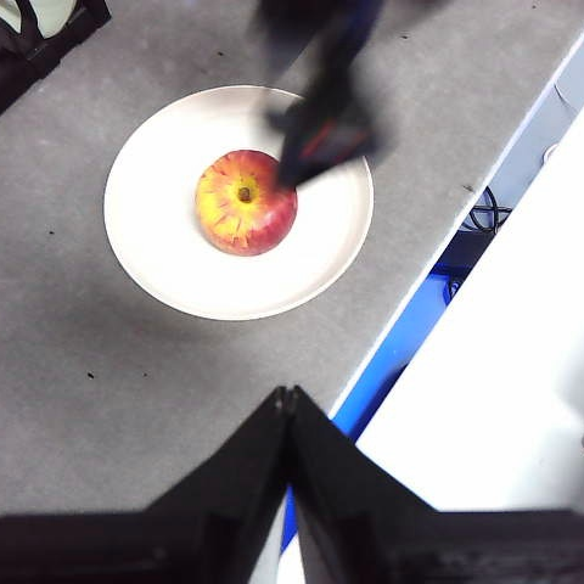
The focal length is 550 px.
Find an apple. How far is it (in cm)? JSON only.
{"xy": [245, 212], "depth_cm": 38.9}
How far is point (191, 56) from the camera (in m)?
0.482
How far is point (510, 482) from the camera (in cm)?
34.7
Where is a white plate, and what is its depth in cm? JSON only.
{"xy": [161, 246], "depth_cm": 41.4}
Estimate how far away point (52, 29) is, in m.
0.462
